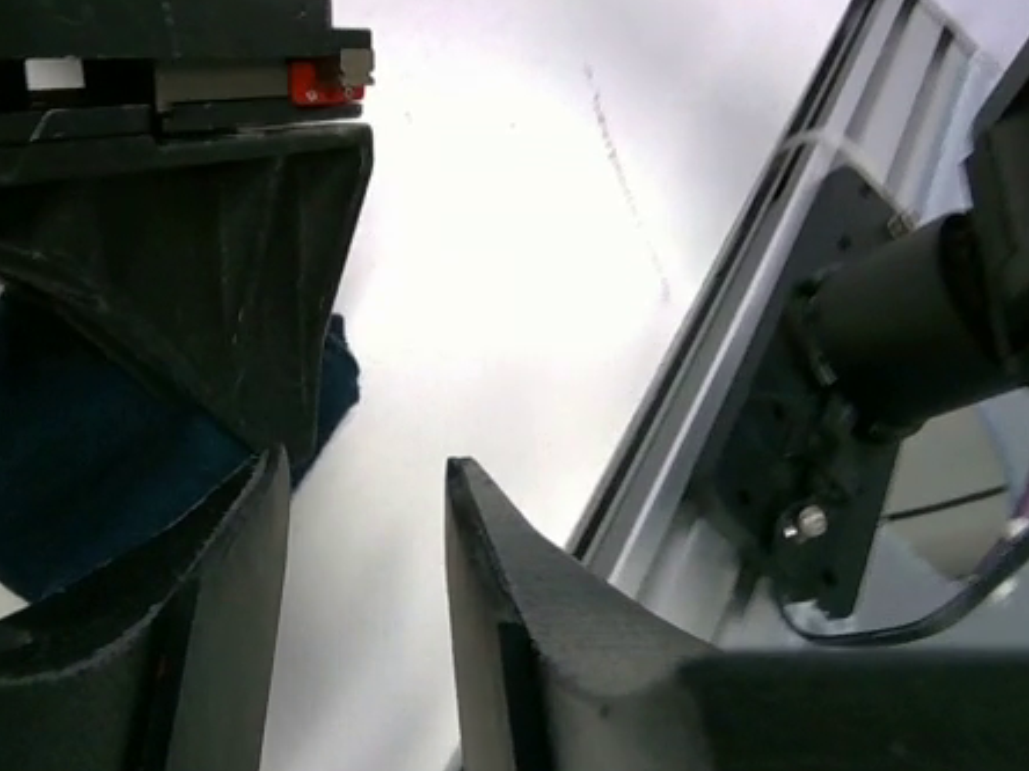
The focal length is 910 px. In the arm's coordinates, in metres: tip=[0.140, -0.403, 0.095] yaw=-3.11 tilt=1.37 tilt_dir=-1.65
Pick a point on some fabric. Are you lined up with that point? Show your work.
Fabric: at (70, 464)
Where the gripper would land if it went straight down: (213, 578)
Gap right in the image ≈ -0.038 m
Gap up in the image ≈ 0.017 m
Image right, in the arm's axes = (cos(yaw), sin(yaw)) = (cos(-3.11), sin(-3.11)) = (-1.000, -0.032)
Image up, in the arm's axes = (-sin(yaw), cos(yaw)) = (0.032, -1.000)
Move = gap right × image right + gap up × image up = -0.038 × (-1.000, -0.032) + 0.017 × (0.032, -1.000) = (0.039, -0.016) m
Target = tip + move = (0.140, -0.403) + (0.039, -0.016) = (0.179, -0.419) m
Length of the move = √(0.039² + (-0.016)²) = 0.042 m
Lined up (within 0.02 m)? 0.042 ≥ 0.02, so no
